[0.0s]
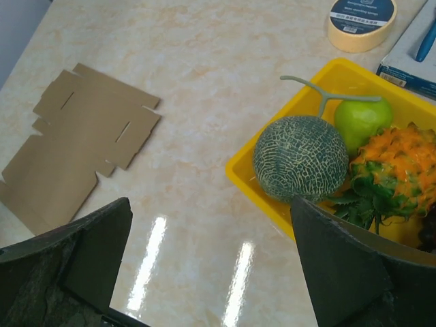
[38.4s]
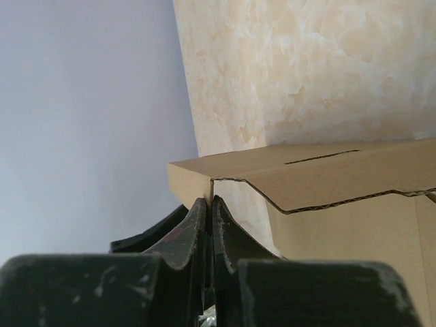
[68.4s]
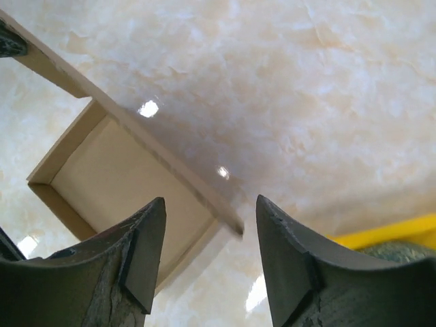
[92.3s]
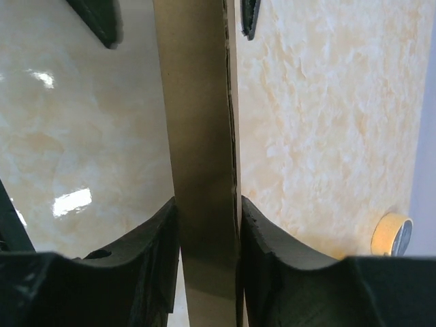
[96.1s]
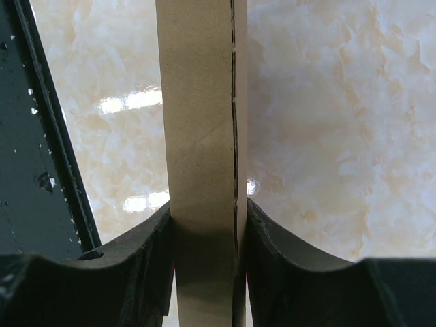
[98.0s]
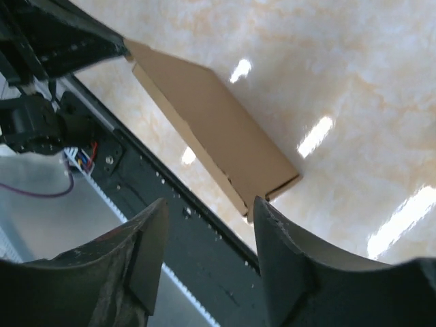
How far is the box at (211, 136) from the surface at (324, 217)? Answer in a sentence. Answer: A string stretched from the box at (211, 136) to the surface at (324, 217) would measure 19.2 centimeters.
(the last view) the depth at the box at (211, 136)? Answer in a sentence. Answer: The camera's distance to the box at (211, 136) comes out to 24.6 centimeters.
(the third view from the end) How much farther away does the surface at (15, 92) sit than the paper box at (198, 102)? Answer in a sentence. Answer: The depth of the surface at (15, 92) minus the depth of the paper box at (198, 102) comes out to 7.1 centimeters.
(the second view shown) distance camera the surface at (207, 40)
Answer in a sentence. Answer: By my estimate, the surface at (207, 40) is 46.7 centimeters from the camera.
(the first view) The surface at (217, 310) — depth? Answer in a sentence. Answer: The range from the camera to the surface at (217, 310) is 37.8 centimeters.
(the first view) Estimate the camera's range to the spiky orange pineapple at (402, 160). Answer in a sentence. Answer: By my estimate, the spiky orange pineapple at (402, 160) is 28.4 centimeters from the camera.
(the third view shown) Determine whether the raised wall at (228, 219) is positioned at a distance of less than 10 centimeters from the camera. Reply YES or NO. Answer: NO
